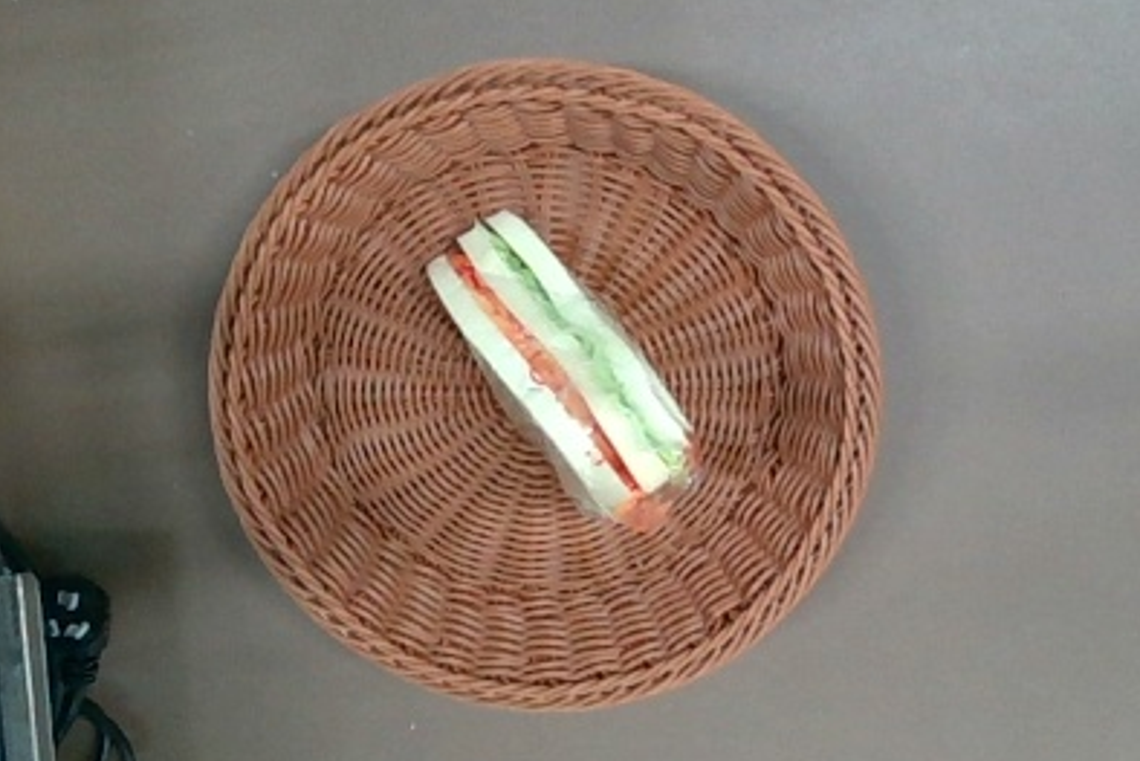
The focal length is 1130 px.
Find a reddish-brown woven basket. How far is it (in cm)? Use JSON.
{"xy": [394, 502], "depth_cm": 53.8}
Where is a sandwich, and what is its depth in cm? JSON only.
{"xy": [562, 360], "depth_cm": 43.8}
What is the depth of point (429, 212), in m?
0.507
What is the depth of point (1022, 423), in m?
0.544
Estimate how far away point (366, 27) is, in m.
0.498
